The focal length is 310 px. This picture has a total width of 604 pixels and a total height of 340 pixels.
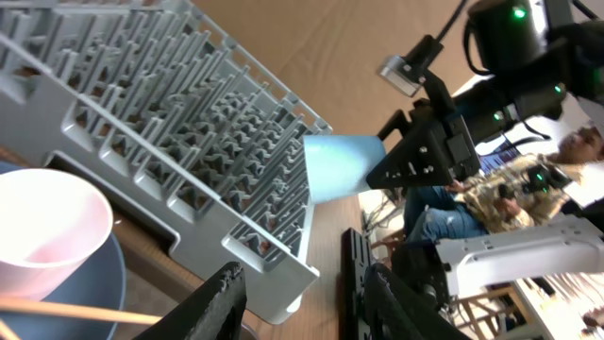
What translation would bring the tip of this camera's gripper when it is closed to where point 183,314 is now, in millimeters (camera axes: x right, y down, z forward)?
(-23, -4, -34)

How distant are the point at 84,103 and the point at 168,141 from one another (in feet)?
0.574

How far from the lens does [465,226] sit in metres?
1.659

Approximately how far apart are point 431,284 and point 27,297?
42.1 centimetres

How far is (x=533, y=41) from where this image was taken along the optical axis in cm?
26.5

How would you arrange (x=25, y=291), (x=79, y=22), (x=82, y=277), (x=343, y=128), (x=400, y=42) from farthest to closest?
1. (x=343, y=128)
2. (x=400, y=42)
3. (x=79, y=22)
4. (x=82, y=277)
5. (x=25, y=291)

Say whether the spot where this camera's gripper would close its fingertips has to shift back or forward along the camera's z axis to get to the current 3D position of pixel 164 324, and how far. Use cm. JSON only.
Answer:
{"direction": "back", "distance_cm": 3.7}

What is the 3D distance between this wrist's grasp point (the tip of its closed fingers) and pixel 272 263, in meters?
0.258

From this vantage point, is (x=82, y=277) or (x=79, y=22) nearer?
(x=82, y=277)

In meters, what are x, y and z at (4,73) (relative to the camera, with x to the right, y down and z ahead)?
(-0.276, -0.089, 0.279)

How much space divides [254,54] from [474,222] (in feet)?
4.858

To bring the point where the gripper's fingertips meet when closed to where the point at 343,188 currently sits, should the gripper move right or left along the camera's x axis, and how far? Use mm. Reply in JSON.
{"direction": "right", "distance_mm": 41}

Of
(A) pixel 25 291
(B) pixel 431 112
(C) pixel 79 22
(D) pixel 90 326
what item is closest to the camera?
(A) pixel 25 291

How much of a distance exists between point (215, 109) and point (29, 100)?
0.332 m

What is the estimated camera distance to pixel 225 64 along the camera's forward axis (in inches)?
27.82

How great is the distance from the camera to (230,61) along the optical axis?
71.0 centimetres

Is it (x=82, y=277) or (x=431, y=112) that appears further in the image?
(x=431, y=112)

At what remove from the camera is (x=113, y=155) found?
30.4 cm

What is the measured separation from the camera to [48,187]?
0.220 metres

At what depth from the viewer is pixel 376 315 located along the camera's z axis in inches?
3.22

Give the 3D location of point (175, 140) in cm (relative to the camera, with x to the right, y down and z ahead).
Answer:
(-19.4, -4.5, 45.8)

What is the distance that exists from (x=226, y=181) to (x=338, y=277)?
0.263 metres

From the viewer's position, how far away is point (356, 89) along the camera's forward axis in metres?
0.881

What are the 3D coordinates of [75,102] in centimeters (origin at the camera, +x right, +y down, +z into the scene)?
(-20.9, -6.2, 27.7)

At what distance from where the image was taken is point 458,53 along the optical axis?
81.0 centimetres

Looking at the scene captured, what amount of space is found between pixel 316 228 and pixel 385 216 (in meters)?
2.231
